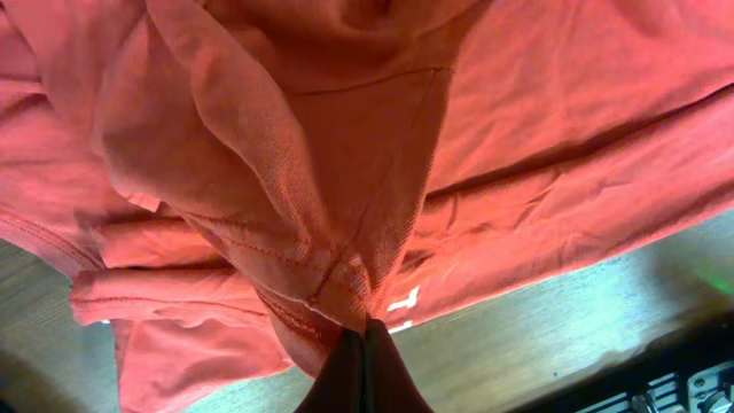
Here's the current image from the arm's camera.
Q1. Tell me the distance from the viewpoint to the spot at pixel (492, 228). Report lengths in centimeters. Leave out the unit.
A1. 25.2

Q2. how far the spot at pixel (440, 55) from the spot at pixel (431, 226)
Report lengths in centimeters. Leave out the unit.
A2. 10.4

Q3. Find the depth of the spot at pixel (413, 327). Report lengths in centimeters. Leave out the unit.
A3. 29.8

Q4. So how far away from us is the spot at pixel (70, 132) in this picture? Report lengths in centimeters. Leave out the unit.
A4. 20.1

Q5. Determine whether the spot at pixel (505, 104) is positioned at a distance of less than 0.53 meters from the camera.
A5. yes

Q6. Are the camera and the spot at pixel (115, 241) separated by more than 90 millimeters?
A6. yes

